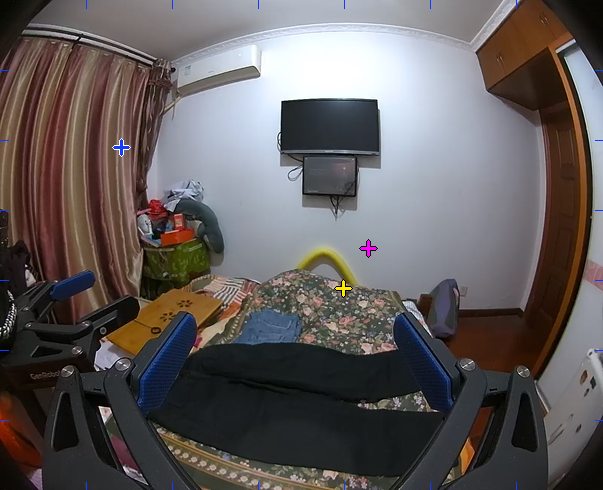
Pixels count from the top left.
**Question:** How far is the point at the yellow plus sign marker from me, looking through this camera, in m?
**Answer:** 1.02 m

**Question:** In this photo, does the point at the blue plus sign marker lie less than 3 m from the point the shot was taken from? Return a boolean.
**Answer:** true

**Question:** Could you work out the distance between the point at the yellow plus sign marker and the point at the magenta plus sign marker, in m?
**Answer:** 0.81 m

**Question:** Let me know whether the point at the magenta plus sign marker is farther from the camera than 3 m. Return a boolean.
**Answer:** false

